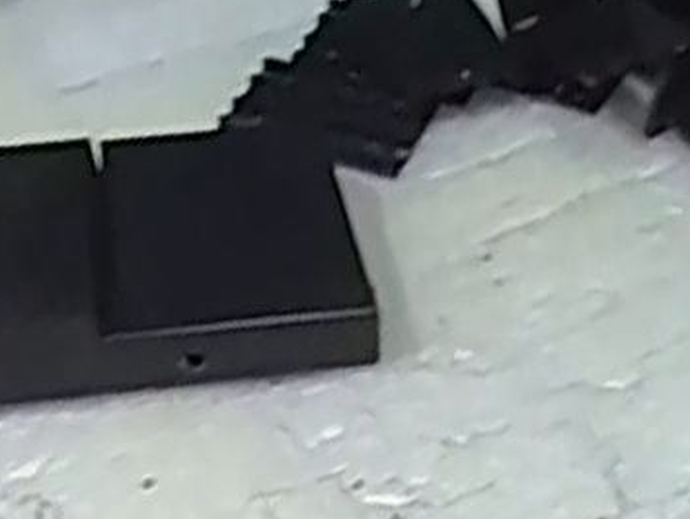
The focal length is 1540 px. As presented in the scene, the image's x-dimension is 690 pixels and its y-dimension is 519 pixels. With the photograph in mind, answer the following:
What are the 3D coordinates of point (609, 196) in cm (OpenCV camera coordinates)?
(7.3, -1.8, 42.5)

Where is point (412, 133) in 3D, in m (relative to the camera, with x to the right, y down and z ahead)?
(0.019, -0.036, 0.443)

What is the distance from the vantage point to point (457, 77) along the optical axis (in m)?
0.445

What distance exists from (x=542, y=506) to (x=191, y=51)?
204mm

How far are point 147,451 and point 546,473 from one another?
0.093m

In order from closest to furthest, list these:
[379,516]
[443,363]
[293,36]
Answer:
[379,516], [443,363], [293,36]

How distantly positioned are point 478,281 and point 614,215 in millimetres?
47

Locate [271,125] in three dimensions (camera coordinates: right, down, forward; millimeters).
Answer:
(-20, -37, 436)

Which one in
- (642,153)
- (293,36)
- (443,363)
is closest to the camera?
(443,363)

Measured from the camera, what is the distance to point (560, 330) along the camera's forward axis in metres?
0.385

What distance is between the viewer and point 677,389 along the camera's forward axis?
37.0cm

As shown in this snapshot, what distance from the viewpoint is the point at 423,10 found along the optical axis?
0.467 m

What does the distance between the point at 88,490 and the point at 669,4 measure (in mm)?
227

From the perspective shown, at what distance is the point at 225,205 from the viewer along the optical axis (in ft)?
1.302

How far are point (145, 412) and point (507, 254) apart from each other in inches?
4.16

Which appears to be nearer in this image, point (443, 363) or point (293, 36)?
point (443, 363)

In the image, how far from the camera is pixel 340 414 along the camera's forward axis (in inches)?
14.50

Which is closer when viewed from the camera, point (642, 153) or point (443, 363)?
point (443, 363)

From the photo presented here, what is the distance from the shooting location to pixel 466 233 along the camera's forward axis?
41.3 cm

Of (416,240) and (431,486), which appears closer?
(431,486)

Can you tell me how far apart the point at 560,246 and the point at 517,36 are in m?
0.080

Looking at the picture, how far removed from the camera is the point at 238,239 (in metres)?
0.386

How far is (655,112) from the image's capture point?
1.421 ft
